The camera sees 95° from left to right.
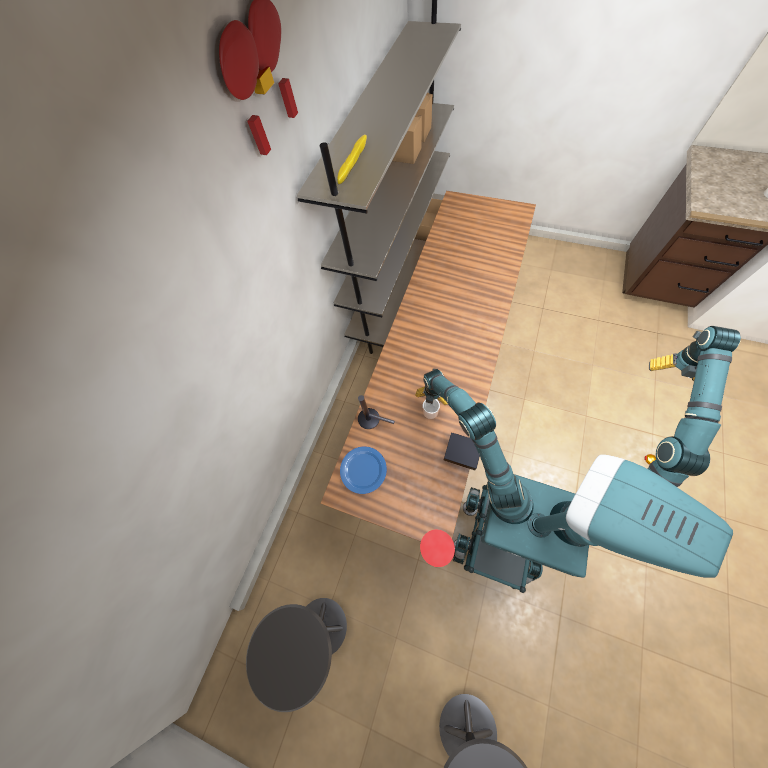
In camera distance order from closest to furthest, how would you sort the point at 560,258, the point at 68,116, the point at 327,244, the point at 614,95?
the point at 68,116 < the point at 327,244 < the point at 614,95 < the point at 560,258

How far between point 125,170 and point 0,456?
79.8 centimetres

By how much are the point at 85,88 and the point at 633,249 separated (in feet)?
12.051

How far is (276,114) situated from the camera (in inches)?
56.36

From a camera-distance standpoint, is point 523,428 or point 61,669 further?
point 523,428

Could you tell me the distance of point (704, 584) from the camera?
2123 millimetres

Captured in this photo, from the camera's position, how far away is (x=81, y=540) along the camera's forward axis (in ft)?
3.675

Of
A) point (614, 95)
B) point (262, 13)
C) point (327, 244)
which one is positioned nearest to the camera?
point (262, 13)

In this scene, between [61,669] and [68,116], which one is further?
[61,669]

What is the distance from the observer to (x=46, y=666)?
1124 millimetres

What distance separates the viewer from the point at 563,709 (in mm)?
1938

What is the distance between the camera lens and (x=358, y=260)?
208.1 cm

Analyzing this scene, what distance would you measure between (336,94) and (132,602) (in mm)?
2530

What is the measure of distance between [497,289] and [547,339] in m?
1.165

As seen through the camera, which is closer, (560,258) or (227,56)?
(227,56)

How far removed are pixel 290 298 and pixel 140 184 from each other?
0.945 meters

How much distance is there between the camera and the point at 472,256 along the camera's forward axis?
7.005 ft

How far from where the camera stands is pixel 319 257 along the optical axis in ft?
6.891

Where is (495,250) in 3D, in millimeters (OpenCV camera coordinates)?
(684, -819, 2140)

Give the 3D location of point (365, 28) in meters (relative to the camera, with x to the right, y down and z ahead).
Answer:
(-0.100, -1.930, 1.895)

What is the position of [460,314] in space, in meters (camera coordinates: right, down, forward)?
(0.430, -0.391, 1.964)

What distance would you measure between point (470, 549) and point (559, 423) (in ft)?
4.091

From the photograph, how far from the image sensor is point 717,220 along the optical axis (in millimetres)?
2130
